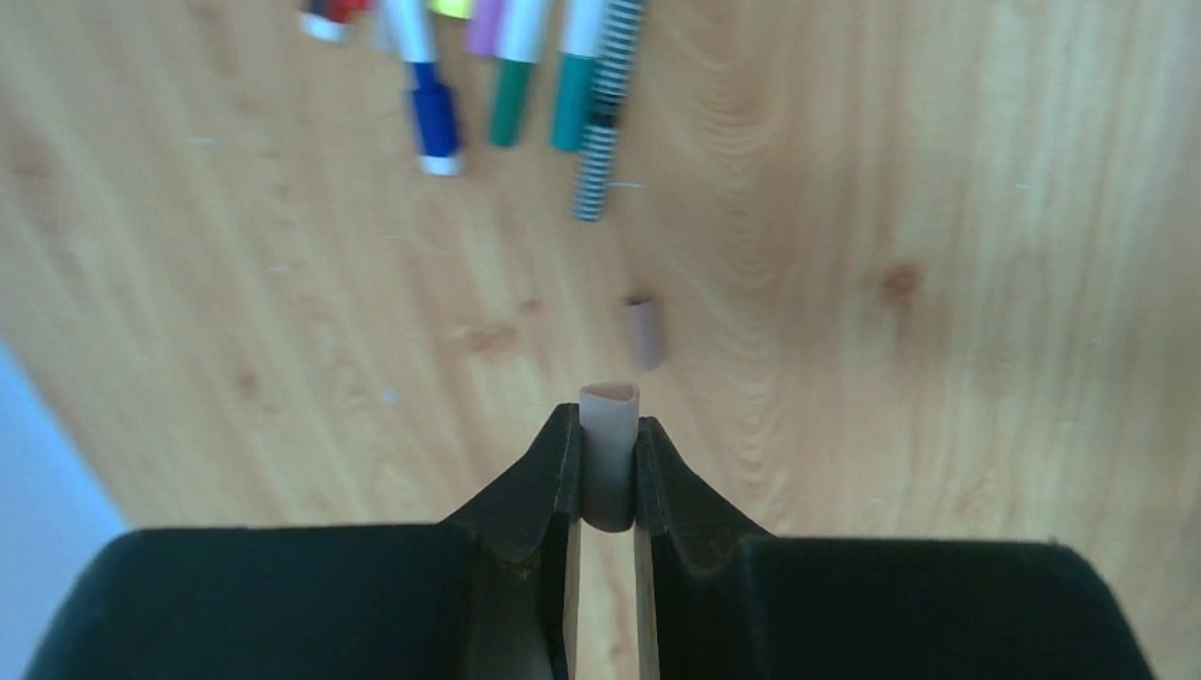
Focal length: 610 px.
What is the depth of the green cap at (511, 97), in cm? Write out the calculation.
Physical span ~ 2.9 cm
Edge pixels: (506, 147), (515, 61)
Apparent span = sqrt((515 - 506)**2 + (147 - 61)**2) = 86 px
Depth = focal length * physical span / apparent span = 610 * 2.9 / 86 = 20.6 cm
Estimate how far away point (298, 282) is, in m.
0.302
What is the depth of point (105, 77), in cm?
28.0
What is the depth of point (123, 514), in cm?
50.9
